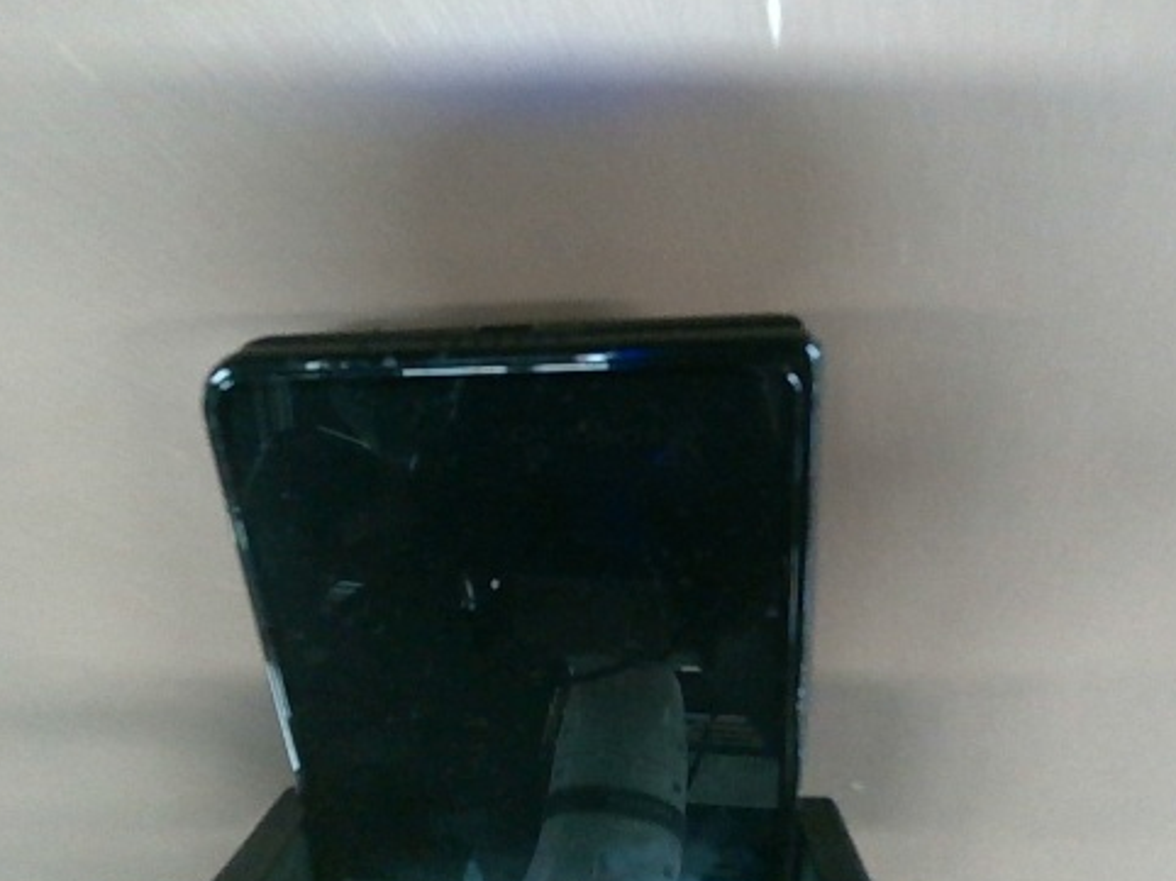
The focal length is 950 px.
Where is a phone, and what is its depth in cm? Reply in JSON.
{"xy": [523, 538], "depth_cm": 11.5}
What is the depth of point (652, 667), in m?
0.122
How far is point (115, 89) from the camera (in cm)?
11.7
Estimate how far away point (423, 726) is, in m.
0.128
